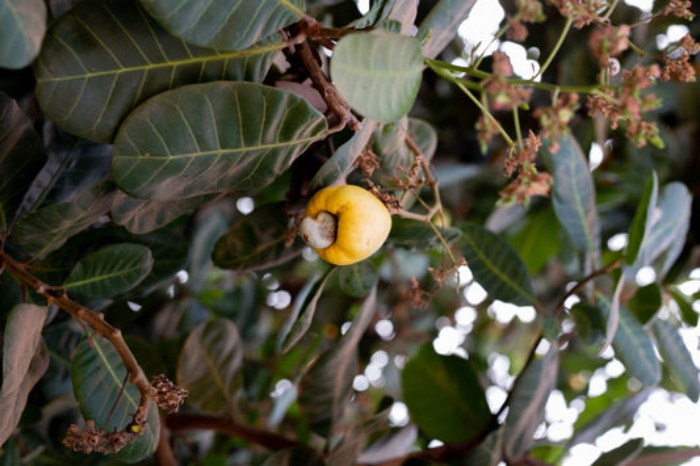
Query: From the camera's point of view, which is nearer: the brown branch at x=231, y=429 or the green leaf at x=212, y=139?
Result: the green leaf
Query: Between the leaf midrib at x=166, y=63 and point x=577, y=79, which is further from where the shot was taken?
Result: point x=577, y=79
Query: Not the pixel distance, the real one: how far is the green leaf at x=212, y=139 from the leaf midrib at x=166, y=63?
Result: roughly 5.4 centimeters
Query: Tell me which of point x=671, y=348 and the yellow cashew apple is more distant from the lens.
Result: point x=671, y=348
